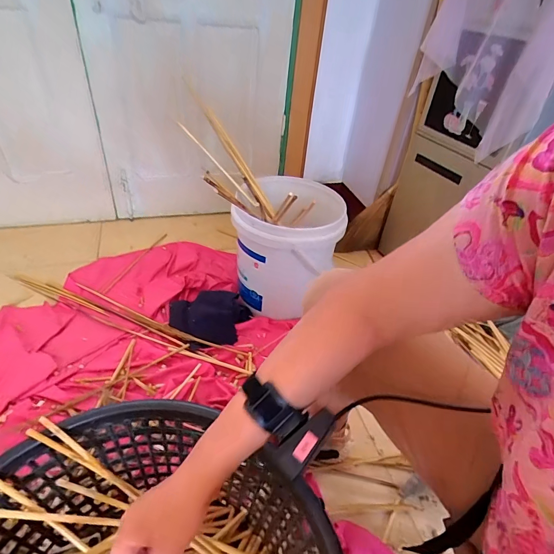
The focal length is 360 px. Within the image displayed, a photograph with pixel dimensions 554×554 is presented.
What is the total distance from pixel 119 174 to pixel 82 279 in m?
0.41

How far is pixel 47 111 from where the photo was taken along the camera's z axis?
1.11m

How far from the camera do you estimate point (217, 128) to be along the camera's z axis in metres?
0.92

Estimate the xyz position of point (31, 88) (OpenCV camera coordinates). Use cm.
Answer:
(-72.9, -55.9, 106.5)

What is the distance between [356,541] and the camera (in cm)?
59.8

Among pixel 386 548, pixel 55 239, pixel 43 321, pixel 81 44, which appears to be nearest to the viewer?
pixel 386 548

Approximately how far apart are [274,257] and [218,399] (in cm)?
34.2

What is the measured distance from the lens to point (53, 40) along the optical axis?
99.7cm

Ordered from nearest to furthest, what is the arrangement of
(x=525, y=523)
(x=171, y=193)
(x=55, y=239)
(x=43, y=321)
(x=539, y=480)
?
(x=539, y=480), (x=525, y=523), (x=43, y=321), (x=55, y=239), (x=171, y=193)

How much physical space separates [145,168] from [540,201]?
4.019 feet

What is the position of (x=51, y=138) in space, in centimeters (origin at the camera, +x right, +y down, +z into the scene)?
(-72.6, -44.6, 115.5)

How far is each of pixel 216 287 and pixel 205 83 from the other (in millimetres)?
783

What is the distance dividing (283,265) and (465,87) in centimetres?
58.6

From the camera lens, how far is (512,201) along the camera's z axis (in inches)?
8.31

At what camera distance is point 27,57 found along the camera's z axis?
3.324 ft

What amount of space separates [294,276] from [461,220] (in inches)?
25.16

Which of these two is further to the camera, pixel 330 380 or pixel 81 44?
pixel 81 44

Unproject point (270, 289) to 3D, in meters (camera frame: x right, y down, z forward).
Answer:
(-0.018, 0.032, 0.922)

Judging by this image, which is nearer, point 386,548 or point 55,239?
point 386,548

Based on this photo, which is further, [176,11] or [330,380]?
[176,11]

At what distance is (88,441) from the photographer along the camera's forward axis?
0.51 m

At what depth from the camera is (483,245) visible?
0.759ft

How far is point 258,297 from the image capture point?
3.111 feet
